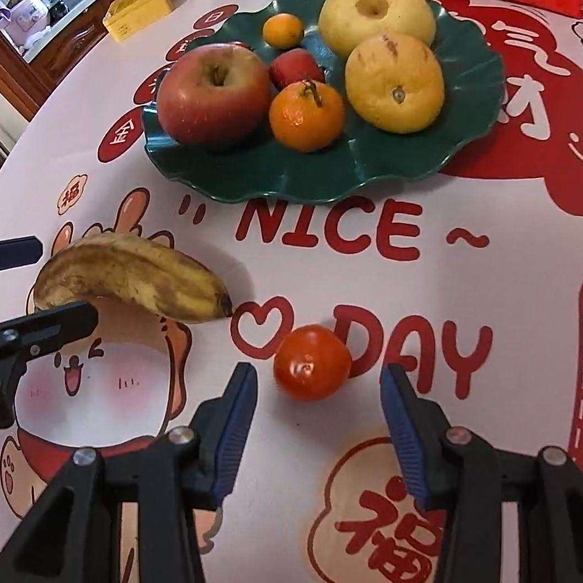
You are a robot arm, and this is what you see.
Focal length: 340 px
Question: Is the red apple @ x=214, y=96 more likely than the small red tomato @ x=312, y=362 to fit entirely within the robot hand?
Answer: No

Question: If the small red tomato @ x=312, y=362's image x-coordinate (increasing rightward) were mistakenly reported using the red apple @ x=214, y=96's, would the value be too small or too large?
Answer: Too small

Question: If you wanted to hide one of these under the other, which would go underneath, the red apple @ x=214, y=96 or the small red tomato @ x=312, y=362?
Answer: The small red tomato

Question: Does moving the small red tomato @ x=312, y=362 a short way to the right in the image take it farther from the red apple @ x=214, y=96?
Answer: Yes

